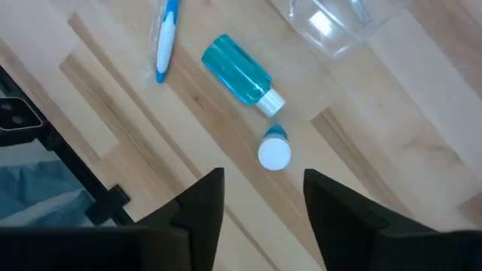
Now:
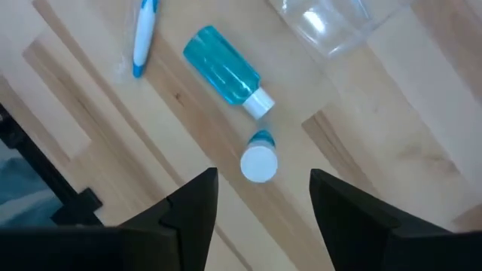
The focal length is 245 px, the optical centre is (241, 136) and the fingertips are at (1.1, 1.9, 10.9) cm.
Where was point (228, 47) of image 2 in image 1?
[242, 52]
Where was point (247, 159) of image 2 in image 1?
[263, 149]
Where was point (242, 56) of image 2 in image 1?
[254, 60]
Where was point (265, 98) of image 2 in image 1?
[276, 97]
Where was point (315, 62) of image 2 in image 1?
[321, 63]
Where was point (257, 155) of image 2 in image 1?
[272, 146]
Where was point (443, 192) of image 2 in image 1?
[447, 180]
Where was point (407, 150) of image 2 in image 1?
[411, 142]
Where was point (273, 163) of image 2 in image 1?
[286, 153]
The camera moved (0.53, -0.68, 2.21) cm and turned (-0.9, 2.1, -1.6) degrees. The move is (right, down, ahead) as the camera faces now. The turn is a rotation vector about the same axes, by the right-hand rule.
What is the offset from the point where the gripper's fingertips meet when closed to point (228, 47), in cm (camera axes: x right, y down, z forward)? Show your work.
Same point in image 1: (242, 52)
Lens distortion: small
With the camera's turn undone = (242, 52) rotated by (0.9, -2.1, 1.6) degrees = (235, 48)
Parallax in x = 235 - 228 = 7 px, too small to triangulate
Depth by eye ≈ 21.2 cm
Right of the camera = (x - centre x) × depth / focal length = (228 - 241) × 21.2 / 245 = -1.1 cm
Down from the camera = (y - centre y) × depth / focal length = (47 - 136) × 21.2 / 245 = -7.7 cm
From the fingertips = (right, down, depth) - fingertips = (-1.1, -7.7, 21.2) - (1.1, 1.9, 10.9) = (-2.2, -9.6, 10.3) cm
Is that point where the fingertips would close? no
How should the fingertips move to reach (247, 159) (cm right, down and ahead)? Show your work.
Same point in image 1: (263, 149)
Lens distortion: small
With the camera's turn undone = (263, 149) rotated by (0.9, -2.1, 1.6) degrees = (254, 146)
Parallax in y = 146 - 159 = -13 px
Pixels from centre = 146 - 136 = 10 px
Depth = (focal length × move down - pixels from centre × move ahead) / parallax = (245 × (-0.68) - 10 × 2.21) / (-13) = (-166.6 - 22.1) / (-13) = -188.7 / (-13) = 14.5 cm
Right of the camera = (x - centre x) × depth / focal length = (247 - 241) × 14.5 / 245 = 0.4 cm
Down from the camera = (y - centre y) × depth / focal length = (159 - 136) × 14.5 / 245 = 1.4 cm
From the fingertips = (right, down, depth) - fingertips = (0.4, 1.4, 14.5) - (1.1, 1.9, 10.9) = (-0.7, -0.5, 3.6) cm
Is that point where the fingertips would close? no
